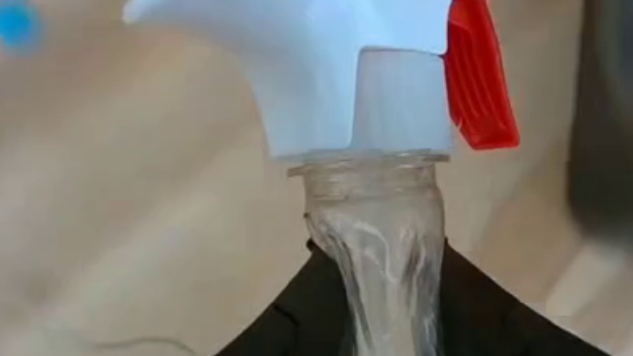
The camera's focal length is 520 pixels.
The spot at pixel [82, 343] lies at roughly 16.8 cm from the camera.
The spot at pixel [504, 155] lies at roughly 21.6 cm from the camera.
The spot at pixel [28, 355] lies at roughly 16.4 cm from the camera.
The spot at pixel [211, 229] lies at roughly 18.3 cm from the camera.
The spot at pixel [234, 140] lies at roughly 19.0 cm from the camera.
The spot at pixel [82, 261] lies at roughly 17.1 cm from the camera.
